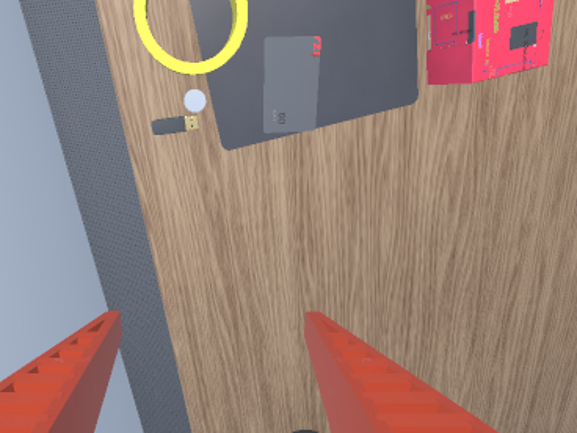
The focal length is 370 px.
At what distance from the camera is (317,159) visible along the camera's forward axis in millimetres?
402

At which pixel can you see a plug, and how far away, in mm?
(174,124), 337 mm

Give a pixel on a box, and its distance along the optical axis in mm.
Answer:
(491,3), 340 mm

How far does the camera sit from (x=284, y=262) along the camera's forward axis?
42.9cm

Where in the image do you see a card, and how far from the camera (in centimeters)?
(290, 83), 36.8 centimeters

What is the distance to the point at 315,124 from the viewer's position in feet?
1.278

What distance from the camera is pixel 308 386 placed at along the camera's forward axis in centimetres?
49.9

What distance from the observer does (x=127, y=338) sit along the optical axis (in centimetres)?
133.1

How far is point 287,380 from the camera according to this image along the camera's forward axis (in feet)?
1.595

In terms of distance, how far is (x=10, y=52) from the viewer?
0.805m

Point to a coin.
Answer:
[195,101]

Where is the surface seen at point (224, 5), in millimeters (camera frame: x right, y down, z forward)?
(-59, -186, 329)

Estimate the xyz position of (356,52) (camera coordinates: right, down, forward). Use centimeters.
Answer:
(6.0, -15.6, 38.0)

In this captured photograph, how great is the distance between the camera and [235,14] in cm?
31.9
